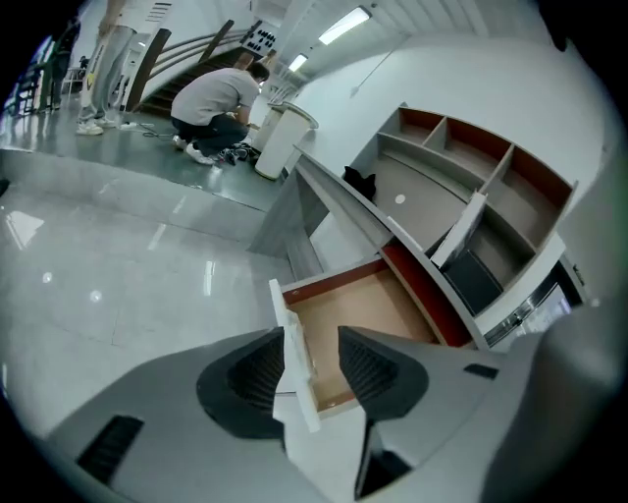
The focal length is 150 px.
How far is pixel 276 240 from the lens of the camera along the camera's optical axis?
0.989 meters

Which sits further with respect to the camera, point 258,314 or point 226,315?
point 258,314

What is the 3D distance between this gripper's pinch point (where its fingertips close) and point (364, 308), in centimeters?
18.9

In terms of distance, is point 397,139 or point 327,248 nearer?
point 397,139

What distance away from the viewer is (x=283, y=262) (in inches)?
44.63

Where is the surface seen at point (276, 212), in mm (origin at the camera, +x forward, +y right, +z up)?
(839, -214, 234)

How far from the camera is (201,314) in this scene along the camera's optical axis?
1.782ft

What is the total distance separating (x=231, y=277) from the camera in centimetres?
77.5

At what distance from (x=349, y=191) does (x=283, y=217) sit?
63.3 centimetres

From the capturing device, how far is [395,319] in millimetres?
245

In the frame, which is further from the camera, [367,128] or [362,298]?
[367,128]

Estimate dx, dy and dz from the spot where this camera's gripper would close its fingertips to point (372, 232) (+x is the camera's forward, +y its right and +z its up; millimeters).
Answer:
(178, 114, 94)

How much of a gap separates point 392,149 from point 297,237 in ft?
2.540

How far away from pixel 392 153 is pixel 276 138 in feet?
3.894

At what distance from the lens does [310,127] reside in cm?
146.9

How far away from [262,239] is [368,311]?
0.846 meters

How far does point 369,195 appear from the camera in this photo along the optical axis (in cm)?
77.1

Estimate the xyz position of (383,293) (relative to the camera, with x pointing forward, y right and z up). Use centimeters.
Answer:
(27.9, 14.4, -8.3)

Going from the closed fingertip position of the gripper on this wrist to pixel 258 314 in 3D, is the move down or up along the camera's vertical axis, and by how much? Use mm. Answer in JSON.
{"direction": "down", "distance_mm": 276}

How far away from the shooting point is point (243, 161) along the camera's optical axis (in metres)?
1.462

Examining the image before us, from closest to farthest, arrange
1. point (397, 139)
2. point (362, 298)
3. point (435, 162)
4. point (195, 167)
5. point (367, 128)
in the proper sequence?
point (362, 298)
point (435, 162)
point (397, 139)
point (195, 167)
point (367, 128)

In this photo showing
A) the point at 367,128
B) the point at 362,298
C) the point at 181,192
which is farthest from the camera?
the point at 367,128

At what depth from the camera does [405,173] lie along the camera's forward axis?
0.634 m

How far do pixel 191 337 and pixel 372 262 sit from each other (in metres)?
0.715

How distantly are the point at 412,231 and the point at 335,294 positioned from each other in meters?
0.529

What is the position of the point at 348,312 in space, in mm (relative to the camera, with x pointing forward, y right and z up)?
(264, 69, -115)

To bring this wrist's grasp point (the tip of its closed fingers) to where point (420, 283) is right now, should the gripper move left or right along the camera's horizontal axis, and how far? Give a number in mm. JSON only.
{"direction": "right", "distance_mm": 169}
